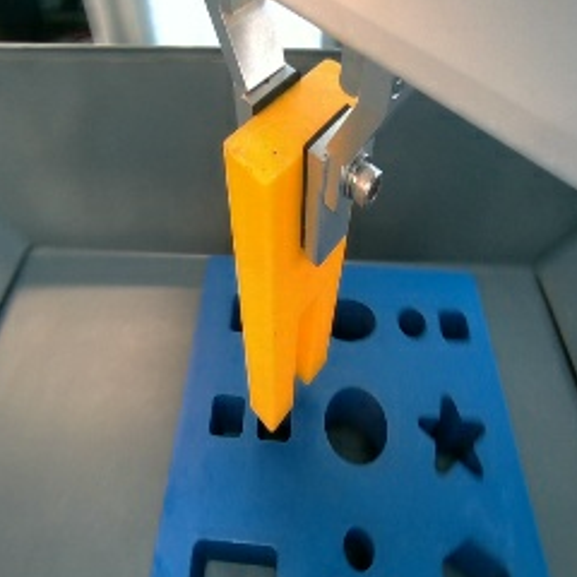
- Which sits in front relative to the camera, point [90, 8] or point [313, 354]?
- point [313, 354]
- Point [90, 8] from point [328, 147], distance? Spell it out.
- thirty-four centimetres
- Determine the distance from point [313, 354] to point [448, 537]. Spell it out.
- eleven centimetres
- For this image, determine the depth of point [515, 462]. Spell it out.
- twenty-five centimetres
- Tell me if point [277, 299] is farther away than point [448, 537].
- no
- Which is nearest the camera out of point [87, 313] and point [328, 147]?
- point [328, 147]
- From point [87, 313], how far is point [277, 299]? Spell it out.
- twenty-seven centimetres
